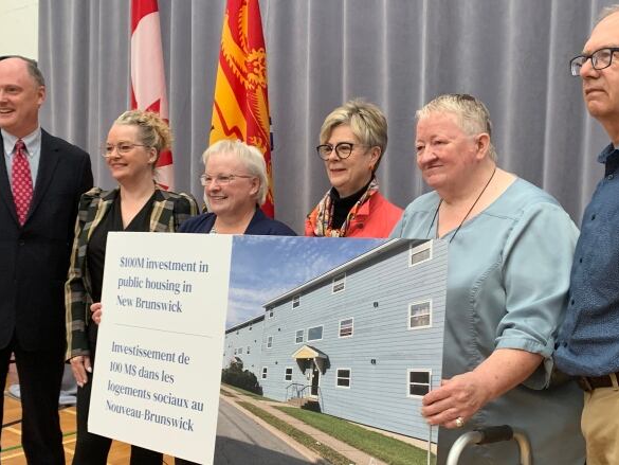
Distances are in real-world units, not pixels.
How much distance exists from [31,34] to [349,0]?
4.22 m

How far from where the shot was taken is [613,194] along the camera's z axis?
141 cm

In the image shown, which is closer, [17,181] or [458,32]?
[17,181]

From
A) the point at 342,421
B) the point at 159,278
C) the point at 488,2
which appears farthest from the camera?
the point at 488,2

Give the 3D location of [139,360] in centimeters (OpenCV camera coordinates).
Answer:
(-42, 32, 167)

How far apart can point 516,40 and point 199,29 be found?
2027 mm

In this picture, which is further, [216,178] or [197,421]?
[216,178]

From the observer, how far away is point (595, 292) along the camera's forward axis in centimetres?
136

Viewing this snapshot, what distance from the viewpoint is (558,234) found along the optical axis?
1463 millimetres

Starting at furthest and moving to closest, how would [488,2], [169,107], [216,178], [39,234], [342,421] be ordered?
[169,107]
[488,2]
[39,234]
[216,178]
[342,421]

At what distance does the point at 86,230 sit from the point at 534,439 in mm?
1600

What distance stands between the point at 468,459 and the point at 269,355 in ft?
1.73

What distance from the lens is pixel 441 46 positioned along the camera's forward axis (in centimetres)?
332

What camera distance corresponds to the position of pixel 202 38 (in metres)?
4.20

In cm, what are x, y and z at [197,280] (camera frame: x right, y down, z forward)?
(-27, 11, 160)

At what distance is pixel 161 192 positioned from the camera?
2403mm

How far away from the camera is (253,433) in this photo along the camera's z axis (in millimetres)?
1447

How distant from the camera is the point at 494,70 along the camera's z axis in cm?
318

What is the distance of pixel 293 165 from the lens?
150 inches

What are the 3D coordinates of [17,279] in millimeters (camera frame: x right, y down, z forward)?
(-1063, 169, 2448)

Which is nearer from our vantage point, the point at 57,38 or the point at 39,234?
the point at 39,234

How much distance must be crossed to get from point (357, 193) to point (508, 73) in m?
1.18

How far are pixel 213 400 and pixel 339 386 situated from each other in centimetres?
32
